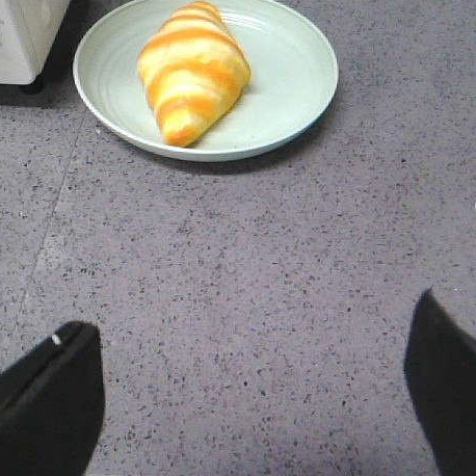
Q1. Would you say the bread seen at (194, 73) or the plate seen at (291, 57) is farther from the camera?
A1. The plate

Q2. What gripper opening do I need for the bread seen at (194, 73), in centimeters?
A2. About 7.6 centimeters

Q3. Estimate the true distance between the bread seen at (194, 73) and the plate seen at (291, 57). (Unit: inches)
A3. About 4.1 inches

